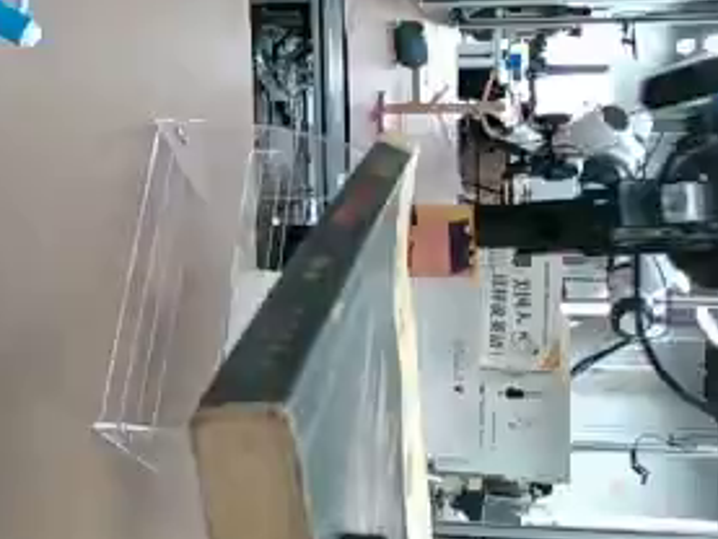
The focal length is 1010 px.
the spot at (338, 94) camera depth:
189.7 cm
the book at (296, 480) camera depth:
11.2 cm
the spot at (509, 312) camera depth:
97.2 cm
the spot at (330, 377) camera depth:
13.6 cm
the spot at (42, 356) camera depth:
77.2 cm
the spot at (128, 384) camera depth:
93.3 cm
